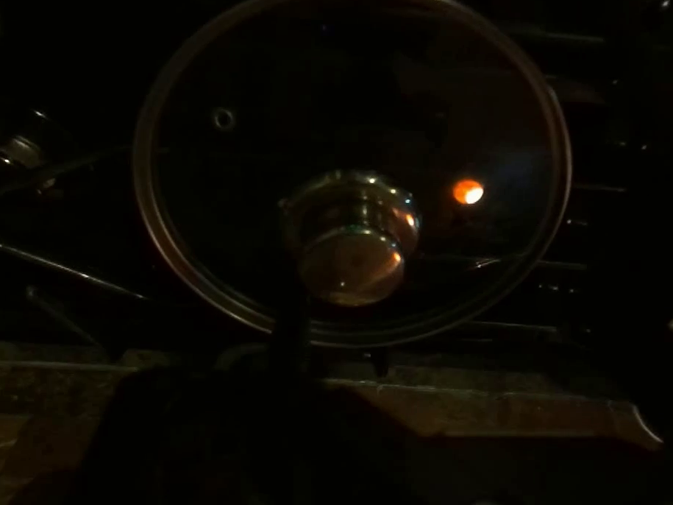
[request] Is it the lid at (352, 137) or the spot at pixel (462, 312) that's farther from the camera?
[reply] Farther: the spot at pixel (462, 312)
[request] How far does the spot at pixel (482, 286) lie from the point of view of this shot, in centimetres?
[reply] 28.0 cm, roughly.
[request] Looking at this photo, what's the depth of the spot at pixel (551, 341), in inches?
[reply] Its depth is about 12.9 in.
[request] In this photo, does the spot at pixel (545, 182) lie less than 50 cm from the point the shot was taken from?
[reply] Yes
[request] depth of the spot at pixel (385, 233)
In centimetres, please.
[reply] About 21.2 cm from the camera.
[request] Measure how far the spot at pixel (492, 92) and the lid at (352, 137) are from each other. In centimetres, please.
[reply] Close to 5.9 cm.
